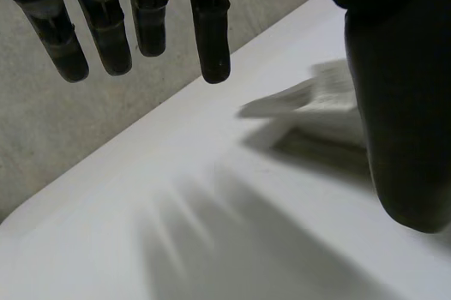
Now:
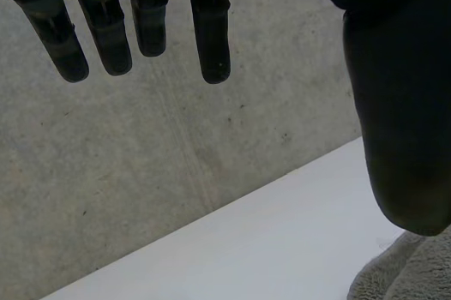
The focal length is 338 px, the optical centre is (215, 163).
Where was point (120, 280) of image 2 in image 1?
[188, 101]
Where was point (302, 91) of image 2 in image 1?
out of view
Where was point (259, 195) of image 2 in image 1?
[308, 5]
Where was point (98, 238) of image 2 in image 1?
[155, 73]
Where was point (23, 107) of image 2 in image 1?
out of view
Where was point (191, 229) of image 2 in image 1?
[244, 50]
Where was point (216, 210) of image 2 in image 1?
[265, 31]
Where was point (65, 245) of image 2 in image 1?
[126, 83]
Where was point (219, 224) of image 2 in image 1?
[272, 37]
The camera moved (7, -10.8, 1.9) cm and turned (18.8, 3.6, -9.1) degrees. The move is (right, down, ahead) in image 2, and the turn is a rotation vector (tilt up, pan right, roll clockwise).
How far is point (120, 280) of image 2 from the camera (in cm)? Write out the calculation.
Match in image 1: (188, 101)
Lens distortion: small
With the camera's turn undone = (188, 101) rotated by (-18.8, -3.6, 9.1) degrees = (168, 207)
Shift in y = 207 − 280 = -73 px
Pixels from centre = 207 − 163 = 44 px
Depth = (focal length × move down − pixels from centre × move ahead) / shift = (338 × (-10.8) − 44 × 1.9) / (-73) = (-3650.4 − 83.6) / (-73) = -3734 / (-73) = 51.2 cm
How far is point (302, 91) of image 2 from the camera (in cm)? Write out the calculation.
Match in image 1: out of view, so can't triangulate
Depth ≈ 72.0 cm
